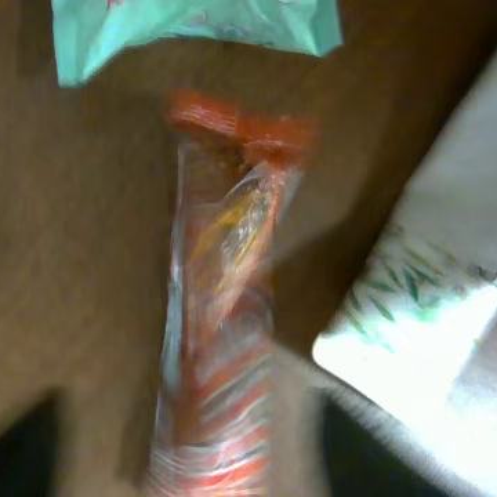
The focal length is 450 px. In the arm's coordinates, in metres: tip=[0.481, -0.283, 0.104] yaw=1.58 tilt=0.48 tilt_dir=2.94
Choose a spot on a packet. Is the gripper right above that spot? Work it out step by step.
Packet: at (240, 151)
Spot straight below the gripper: (160, 333)
Offset right in the image ~ 0.035 m
Offset up in the image ~ 0.084 m
Image right, in the arm's axes = (cos(yaw), sin(yaw)) = (cos(1.58), sin(1.58)) = (-0.009, 1.000)
Image up, in the arm's axes = (-sin(yaw), cos(yaw)) = (-1.000, -0.009)
Move = offset right * image right + offset up * image up = 0.035 * (-0.009, 1.000) + 0.084 * (-1.000, -0.009) = (-0.084, 0.034) m
Goal = tip + move = (0.481, -0.283) + (-0.084, 0.034) = (0.397, -0.249) m
Distance to move = sqrt((-0.084)**2 + 0.034**2) = 0.091 m
Lined up (within 0.02 m)? 0.091 >= 0.02, so no
